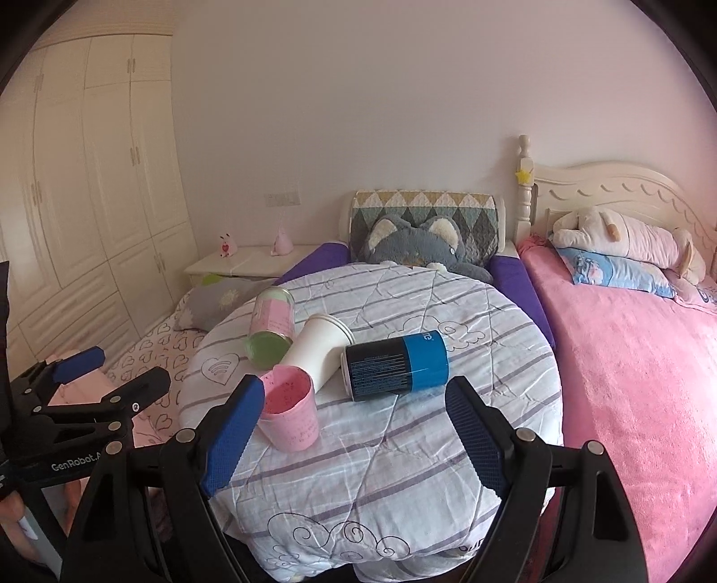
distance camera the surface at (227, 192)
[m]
1.63 meters, roughly.
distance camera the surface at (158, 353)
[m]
1.13 meters, roughly.
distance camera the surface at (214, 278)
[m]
1.38 meters, roughly.
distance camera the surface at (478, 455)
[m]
0.08 meters, roughly.
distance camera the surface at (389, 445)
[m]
0.25 meters, roughly.
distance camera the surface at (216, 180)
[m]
1.61 meters, roughly.
